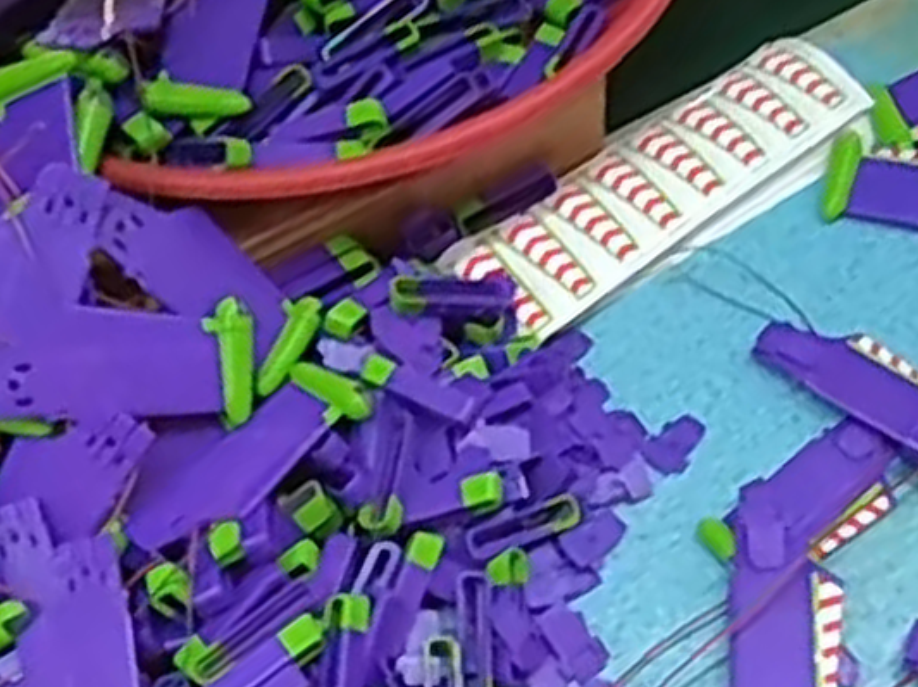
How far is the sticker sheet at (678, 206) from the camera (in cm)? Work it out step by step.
Edges: (464, 275), (835, 58)
Real span: about 18.2 cm
Span in the image = sqrt((835 - 464)^2 + (275 - 58)^2) = 430 px
Focal length: about 1290 px
Distance = focal length * real span / span in the image = 1290 * 18.2 / 430 = 54.6 cm
